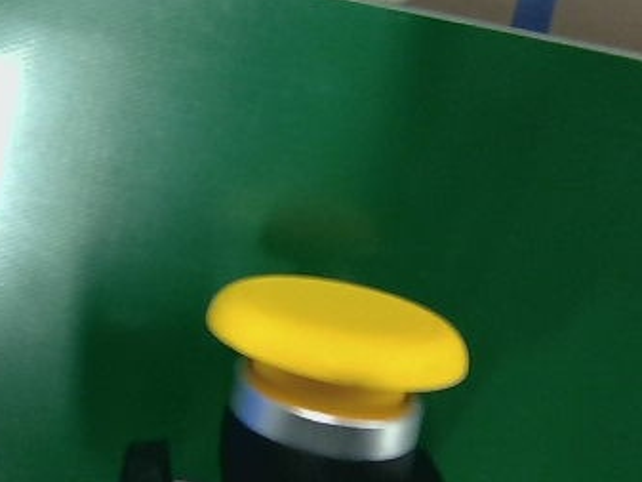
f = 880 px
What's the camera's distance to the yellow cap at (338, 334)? I'd say 14.0 centimeters.
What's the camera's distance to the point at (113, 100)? I'd say 15.8 centimeters.
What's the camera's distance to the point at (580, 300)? I'd say 17.8 centimeters.
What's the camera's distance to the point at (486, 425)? I'd say 18.1 centimeters.
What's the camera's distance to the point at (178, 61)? I'd say 15.8 centimeters.
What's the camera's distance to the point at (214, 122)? I'd say 16.2 centimeters.
